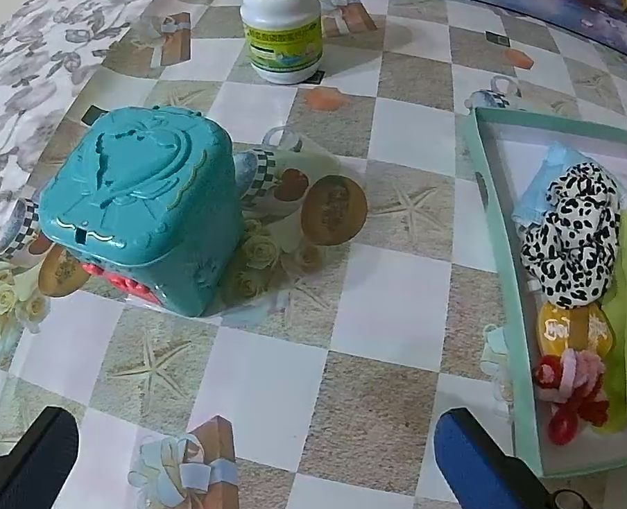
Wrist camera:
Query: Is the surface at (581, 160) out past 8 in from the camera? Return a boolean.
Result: true
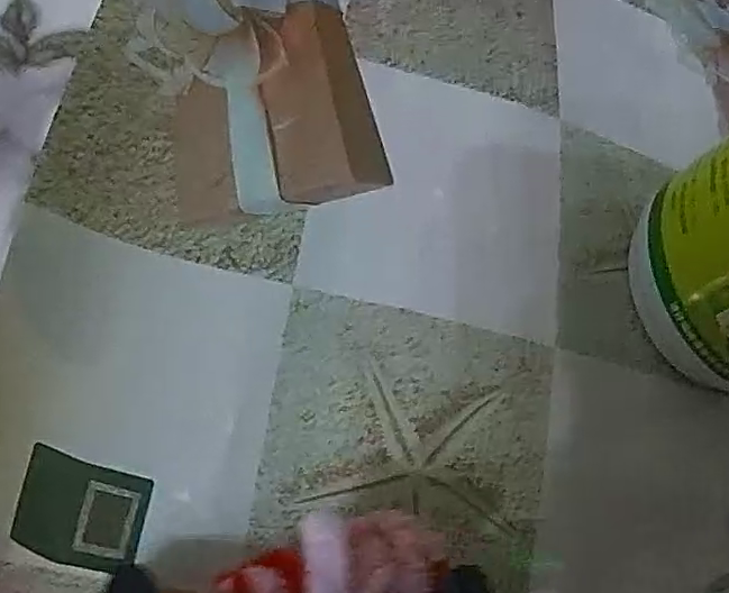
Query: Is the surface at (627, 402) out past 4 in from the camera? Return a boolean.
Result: true
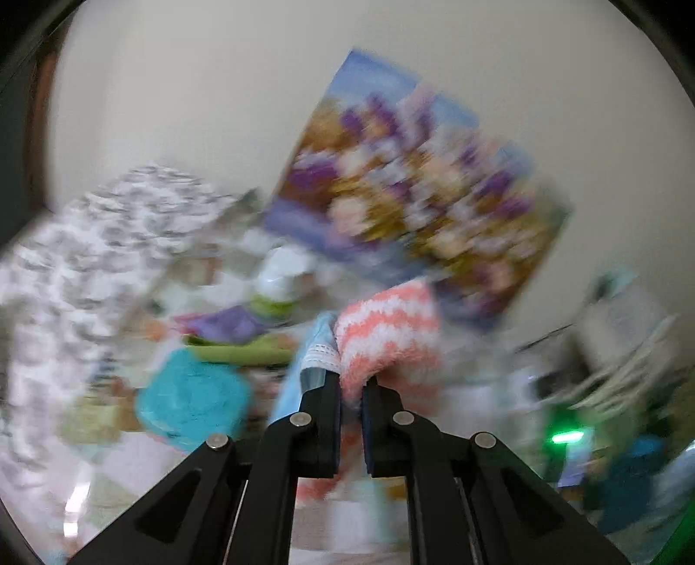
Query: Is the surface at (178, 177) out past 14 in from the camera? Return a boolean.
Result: true
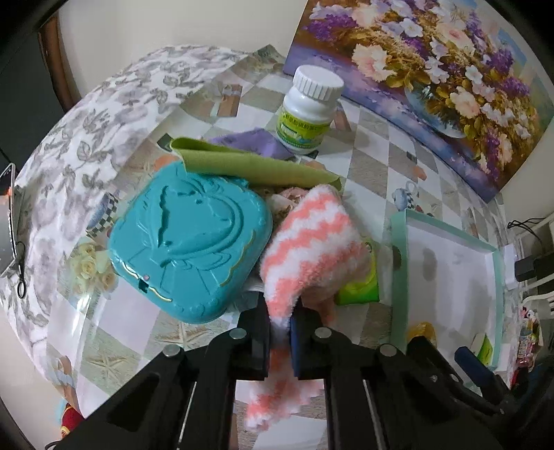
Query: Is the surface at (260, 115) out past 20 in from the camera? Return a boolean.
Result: false
